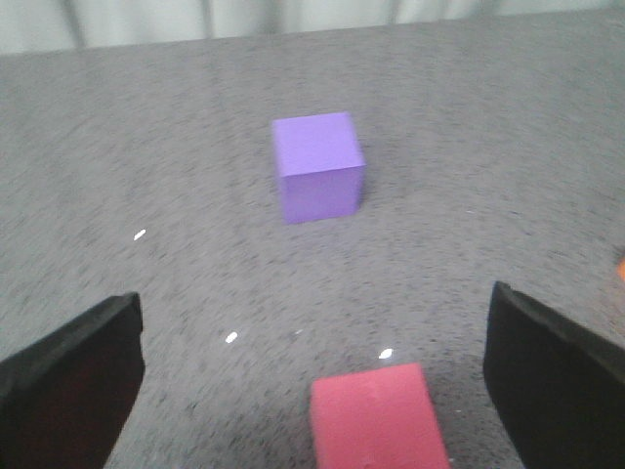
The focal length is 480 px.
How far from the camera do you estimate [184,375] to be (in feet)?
1.044

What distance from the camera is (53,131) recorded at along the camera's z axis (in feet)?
1.508

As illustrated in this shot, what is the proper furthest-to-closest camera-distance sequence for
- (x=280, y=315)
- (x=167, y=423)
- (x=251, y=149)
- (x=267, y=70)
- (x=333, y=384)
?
(x=267, y=70)
(x=251, y=149)
(x=280, y=315)
(x=167, y=423)
(x=333, y=384)

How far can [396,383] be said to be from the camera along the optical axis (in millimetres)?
257

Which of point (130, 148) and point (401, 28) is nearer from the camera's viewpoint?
point (130, 148)

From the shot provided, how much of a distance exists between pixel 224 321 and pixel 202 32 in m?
0.357

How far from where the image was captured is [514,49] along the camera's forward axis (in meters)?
0.550

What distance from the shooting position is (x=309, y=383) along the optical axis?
316 mm

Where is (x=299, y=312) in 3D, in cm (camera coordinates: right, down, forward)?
(-1.0, 7.2, 34.7)

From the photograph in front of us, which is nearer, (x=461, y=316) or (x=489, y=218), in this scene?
(x=461, y=316)

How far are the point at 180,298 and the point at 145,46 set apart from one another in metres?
0.330

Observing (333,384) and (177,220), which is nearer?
(333,384)

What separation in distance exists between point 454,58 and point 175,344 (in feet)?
1.378

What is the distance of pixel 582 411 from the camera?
0.235ft

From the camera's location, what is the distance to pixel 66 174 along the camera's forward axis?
0.427 m

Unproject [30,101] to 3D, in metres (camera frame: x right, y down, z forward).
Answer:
(-0.284, -0.112, 0.486)

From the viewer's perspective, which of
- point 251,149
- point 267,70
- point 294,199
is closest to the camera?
point 294,199

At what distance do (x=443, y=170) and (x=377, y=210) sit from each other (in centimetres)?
7.9

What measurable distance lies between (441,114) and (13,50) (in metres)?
0.470

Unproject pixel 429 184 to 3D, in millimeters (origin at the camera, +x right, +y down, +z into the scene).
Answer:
(102, -25, 424)

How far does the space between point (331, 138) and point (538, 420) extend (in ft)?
1.001

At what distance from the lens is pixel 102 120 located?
470 mm

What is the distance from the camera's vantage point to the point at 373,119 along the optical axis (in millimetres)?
476
